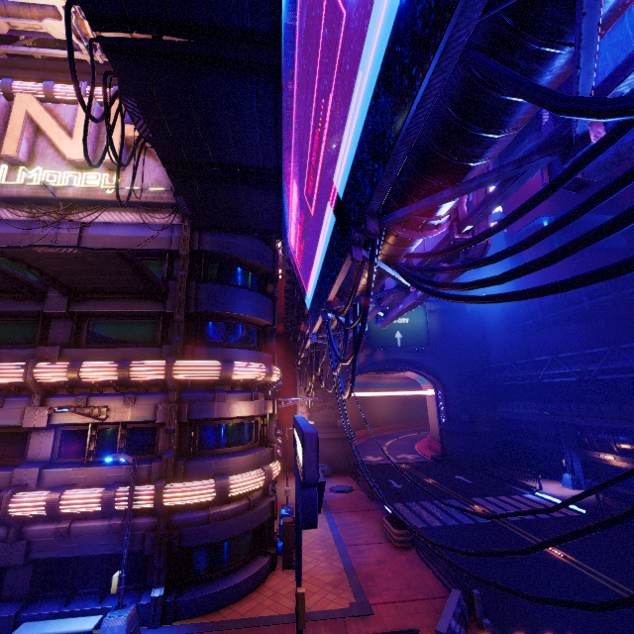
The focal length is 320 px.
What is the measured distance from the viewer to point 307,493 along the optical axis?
556cm

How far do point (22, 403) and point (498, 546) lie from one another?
2362cm

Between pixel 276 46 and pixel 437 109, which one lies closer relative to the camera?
pixel 437 109

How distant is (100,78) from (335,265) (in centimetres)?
2113

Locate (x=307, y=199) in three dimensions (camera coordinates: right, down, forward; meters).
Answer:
(-0.24, -3.06, 8.25)

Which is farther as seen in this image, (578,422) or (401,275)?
(578,422)

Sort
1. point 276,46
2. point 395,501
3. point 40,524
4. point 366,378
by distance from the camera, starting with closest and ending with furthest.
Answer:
point 276,46 → point 40,524 → point 395,501 → point 366,378

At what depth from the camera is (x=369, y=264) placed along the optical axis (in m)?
5.82

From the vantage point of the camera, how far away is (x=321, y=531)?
18.9 metres

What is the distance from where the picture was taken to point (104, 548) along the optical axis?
1187 cm

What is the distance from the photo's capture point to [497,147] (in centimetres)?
413

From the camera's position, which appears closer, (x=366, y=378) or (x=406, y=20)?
(x=406, y=20)

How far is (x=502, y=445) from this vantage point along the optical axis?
114 feet

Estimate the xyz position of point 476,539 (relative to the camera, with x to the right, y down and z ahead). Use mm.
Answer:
(8966, 12464, 17766)

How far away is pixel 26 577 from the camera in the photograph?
38.5 ft

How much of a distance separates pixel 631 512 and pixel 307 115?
23.3 feet

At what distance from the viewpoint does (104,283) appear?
519 inches

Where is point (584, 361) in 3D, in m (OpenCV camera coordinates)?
(21.01, 3.46, 24.86)

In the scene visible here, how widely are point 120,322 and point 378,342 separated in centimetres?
2762

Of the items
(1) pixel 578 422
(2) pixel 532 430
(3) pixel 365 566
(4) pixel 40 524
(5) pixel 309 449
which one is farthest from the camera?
(2) pixel 532 430

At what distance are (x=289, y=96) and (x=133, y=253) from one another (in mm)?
11565

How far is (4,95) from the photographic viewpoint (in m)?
15.3

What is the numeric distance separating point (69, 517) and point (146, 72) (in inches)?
598
